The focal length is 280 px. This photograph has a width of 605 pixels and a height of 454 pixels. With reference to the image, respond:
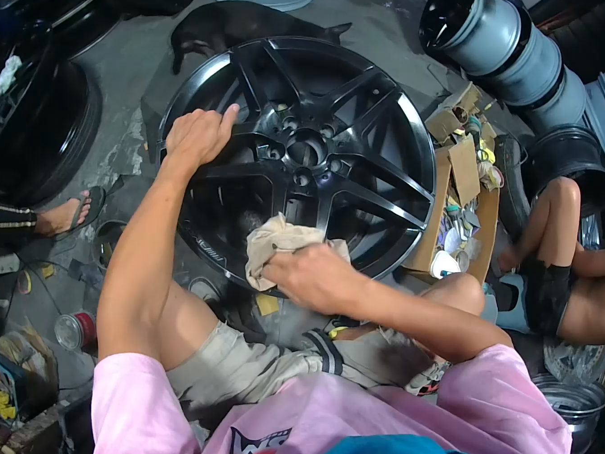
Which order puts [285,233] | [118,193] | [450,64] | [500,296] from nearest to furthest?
1. [285,233]
2. [118,193]
3. [500,296]
4. [450,64]

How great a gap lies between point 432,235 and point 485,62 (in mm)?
1006

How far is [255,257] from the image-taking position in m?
0.37

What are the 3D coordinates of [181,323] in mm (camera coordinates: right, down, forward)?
(-154, 120, 313)

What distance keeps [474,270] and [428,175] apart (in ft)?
1.74

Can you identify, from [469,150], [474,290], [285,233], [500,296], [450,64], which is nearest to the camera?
[285,233]

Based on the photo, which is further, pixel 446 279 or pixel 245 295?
pixel 245 295

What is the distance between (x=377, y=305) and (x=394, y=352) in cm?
20.6

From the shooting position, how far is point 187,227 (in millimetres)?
391

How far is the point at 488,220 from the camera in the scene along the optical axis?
2.785 feet

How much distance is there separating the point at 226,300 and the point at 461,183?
864 millimetres

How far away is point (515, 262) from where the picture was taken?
94.2 cm

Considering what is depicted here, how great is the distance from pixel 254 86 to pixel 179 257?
528mm

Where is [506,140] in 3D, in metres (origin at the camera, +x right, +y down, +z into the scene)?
(0.908, -0.411, 0.939)

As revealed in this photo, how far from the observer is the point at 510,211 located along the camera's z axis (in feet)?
3.34

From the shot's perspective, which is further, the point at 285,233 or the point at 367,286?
the point at 285,233

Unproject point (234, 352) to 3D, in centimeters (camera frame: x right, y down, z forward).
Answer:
(-10.2, 18.8, 37.6)

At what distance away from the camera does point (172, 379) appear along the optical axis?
12.17 inches

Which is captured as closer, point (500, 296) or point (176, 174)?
point (176, 174)

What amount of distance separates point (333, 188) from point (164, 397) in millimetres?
388

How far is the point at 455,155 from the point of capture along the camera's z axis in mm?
791

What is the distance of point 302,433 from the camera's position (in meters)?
0.19

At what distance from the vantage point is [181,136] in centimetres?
37.7
